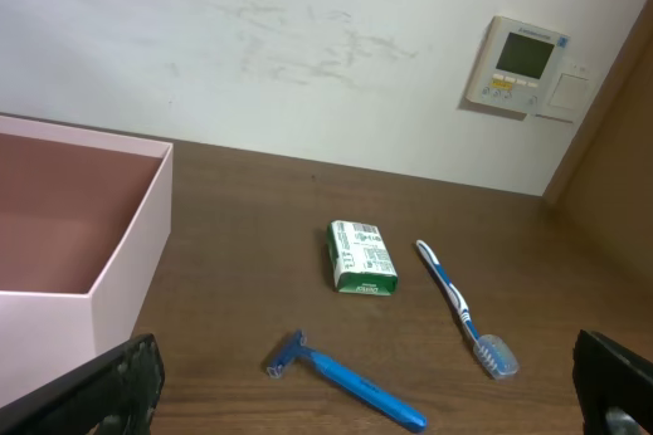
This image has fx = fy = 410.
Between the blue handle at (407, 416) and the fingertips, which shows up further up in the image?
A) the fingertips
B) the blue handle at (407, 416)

A

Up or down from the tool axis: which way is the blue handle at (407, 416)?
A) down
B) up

A

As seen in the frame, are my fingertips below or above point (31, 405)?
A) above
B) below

A

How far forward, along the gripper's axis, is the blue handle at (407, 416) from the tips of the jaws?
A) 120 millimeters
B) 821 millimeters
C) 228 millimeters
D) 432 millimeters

A

